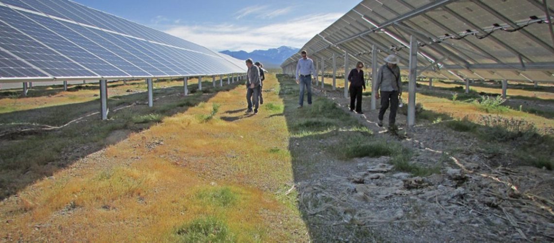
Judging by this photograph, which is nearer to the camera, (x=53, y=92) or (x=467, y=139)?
(x=467, y=139)

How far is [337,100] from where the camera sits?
52.3 feet

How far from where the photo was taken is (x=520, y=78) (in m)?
12.4

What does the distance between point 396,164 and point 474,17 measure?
16.5 ft

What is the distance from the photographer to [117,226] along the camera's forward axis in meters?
3.52

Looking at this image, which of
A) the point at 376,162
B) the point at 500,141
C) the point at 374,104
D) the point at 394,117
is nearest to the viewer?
the point at 376,162

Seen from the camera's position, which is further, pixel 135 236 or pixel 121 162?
pixel 121 162

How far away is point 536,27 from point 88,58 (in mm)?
10143

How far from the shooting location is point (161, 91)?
77.7 feet

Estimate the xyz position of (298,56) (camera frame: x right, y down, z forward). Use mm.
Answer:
(2280, -7050, 39344)

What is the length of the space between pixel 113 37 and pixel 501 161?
13635 millimetres

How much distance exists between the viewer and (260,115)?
1152cm

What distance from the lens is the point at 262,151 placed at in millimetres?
6641

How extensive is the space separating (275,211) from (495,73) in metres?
11.8

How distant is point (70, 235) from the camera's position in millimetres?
3305

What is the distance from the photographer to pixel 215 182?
198 inches

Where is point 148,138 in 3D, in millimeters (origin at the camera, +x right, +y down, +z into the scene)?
(-2679, 351, 7633)

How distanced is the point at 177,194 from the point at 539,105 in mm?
15921

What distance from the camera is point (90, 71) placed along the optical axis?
26.9ft

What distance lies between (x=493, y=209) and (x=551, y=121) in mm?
8683

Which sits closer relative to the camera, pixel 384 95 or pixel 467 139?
pixel 467 139

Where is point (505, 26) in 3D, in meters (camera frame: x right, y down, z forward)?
(4.98, -2.06, 7.95)

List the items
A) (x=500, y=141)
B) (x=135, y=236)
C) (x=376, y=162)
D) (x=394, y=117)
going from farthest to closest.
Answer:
(x=394, y=117), (x=500, y=141), (x=376, y=162), (x=135, y=236)
